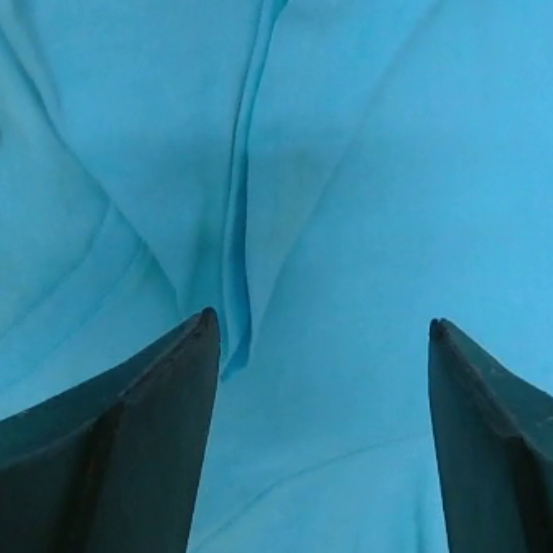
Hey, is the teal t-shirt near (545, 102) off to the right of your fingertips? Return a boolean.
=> True
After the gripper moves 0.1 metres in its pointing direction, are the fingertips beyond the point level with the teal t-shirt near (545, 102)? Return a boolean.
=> False
